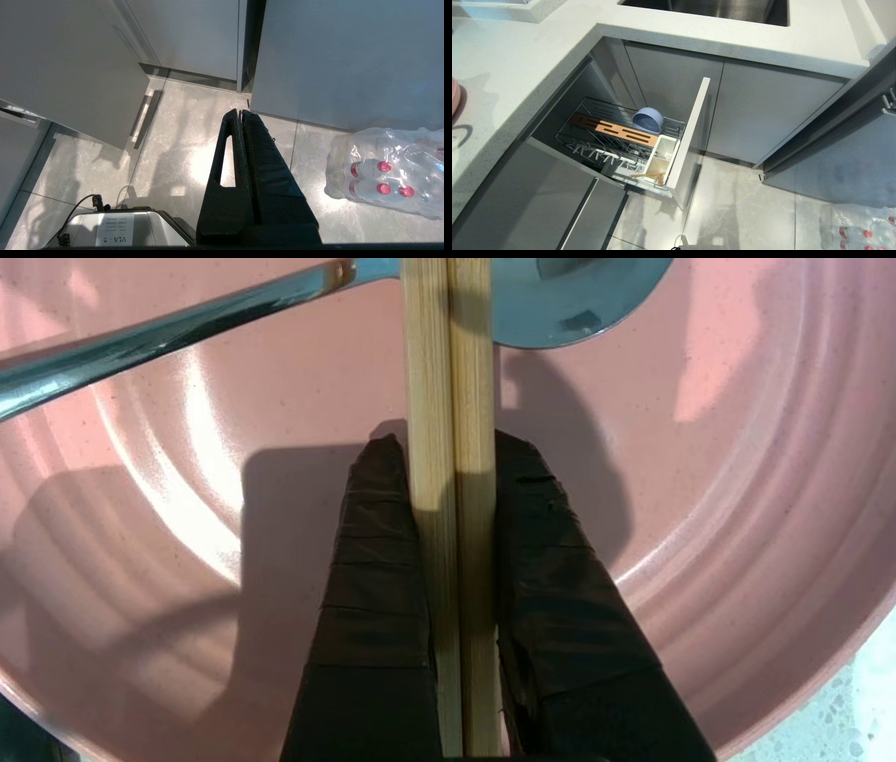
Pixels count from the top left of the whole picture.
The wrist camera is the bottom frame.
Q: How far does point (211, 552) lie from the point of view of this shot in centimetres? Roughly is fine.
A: 13
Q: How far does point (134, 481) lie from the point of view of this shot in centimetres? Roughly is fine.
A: 12
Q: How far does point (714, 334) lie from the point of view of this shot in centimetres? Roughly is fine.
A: 14
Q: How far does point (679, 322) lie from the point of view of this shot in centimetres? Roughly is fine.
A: 14
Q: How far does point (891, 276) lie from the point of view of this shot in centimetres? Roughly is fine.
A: 13
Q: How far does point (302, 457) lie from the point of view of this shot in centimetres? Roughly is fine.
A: 13
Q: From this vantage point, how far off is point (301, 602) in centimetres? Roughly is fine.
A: 13
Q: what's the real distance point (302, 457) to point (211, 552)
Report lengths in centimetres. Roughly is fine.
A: 3
